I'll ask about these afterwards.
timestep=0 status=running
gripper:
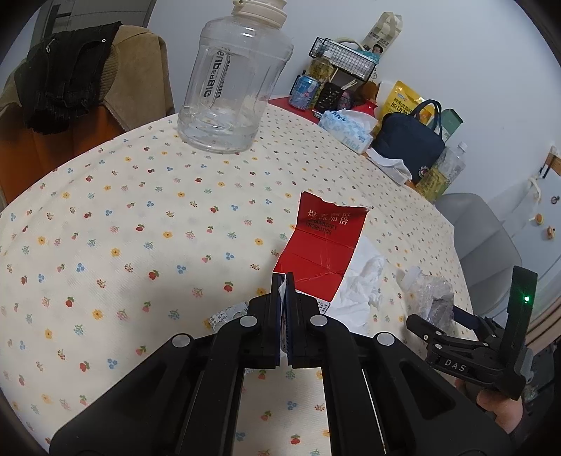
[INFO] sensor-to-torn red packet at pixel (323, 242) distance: 140 mm
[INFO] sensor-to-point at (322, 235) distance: 140 mm
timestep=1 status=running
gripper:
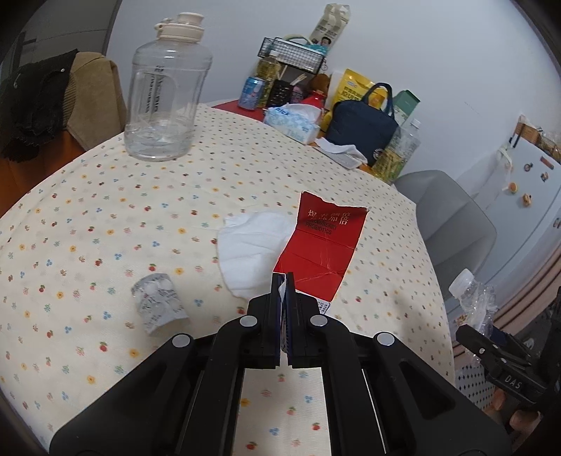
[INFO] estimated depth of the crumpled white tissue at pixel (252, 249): 210 mm
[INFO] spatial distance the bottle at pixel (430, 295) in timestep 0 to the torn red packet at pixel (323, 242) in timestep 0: 171 mm
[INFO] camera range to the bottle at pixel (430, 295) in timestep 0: 196 mm
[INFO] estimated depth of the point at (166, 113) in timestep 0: 394 mm
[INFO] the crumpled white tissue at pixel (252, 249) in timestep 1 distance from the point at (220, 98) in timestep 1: 1006 mm
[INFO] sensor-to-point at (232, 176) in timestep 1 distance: 319 mm
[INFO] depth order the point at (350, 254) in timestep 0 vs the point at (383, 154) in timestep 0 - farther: the point at (383, 154) in timestep 0
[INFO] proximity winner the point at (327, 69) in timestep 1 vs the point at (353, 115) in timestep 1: the point at (353, 115) in timestep 1
